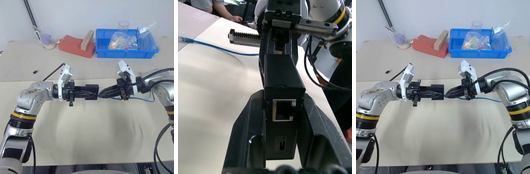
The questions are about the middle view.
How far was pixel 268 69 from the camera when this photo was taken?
0.085 meters

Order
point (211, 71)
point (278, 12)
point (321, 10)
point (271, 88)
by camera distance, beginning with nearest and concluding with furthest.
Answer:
point (271, 88) < point (278, 12) < point (321, 10) < point (211, 71)

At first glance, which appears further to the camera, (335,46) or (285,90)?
(335,46)

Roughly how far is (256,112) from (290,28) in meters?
0.100

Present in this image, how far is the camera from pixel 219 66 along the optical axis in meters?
0.336

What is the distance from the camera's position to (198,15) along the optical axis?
55.5 cm

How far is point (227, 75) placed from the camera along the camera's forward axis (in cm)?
32.2

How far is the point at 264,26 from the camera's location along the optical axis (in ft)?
0.460

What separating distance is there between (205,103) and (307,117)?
21.1 cm

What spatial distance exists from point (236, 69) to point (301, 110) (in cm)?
29.7

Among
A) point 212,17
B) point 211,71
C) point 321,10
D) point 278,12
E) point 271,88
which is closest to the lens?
point 271,88

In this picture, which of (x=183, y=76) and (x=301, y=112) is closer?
(x=301, y=112)

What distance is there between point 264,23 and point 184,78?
0.205 meters

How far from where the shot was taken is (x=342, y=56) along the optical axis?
29.5 cm

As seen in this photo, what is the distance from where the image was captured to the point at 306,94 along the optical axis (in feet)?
0.278

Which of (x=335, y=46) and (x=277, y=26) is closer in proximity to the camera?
(x=277, y=26)

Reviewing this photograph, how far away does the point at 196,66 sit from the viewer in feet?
1.014

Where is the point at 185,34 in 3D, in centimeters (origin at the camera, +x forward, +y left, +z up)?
(40.1, 22.4, 14.8)

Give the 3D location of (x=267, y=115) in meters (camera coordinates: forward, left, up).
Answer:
(0.074, -0.001, -0.015)

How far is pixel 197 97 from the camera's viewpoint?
244 millimetres

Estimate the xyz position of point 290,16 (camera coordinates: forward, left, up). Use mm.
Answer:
(132, -23, 66)

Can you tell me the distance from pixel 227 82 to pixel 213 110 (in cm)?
8.1

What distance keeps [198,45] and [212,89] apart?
17.4 centimetres
